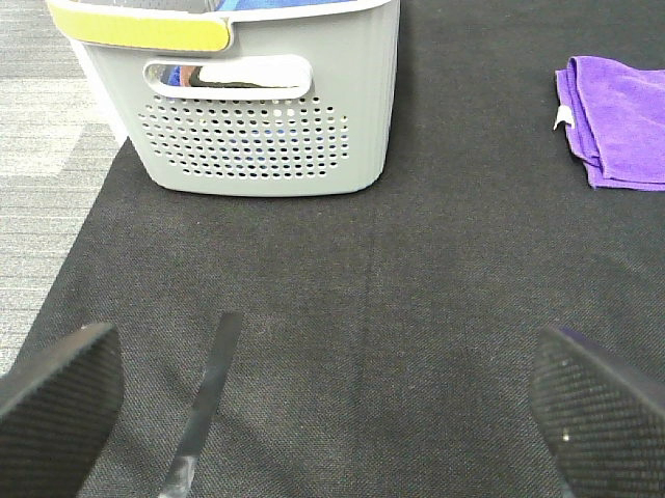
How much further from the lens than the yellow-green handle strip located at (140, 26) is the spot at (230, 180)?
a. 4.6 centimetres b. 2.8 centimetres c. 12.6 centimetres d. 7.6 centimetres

c. 12.6 centimetres

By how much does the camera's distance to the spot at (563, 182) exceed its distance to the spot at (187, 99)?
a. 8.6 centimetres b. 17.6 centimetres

a. 8.6 centimetres

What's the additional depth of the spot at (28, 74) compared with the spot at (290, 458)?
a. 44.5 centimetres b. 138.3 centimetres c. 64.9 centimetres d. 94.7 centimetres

b. 138.3 centimetres

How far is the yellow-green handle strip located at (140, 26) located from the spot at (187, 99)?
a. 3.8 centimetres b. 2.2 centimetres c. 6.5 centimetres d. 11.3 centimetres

c. 6.5 centimetres

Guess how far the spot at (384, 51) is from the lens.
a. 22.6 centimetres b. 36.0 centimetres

b. 36.0 centimetres

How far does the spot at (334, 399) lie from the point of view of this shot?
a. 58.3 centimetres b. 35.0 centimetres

b. 35.0 centimetres

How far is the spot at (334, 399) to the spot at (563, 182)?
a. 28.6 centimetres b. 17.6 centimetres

a. 28.6 centimetres

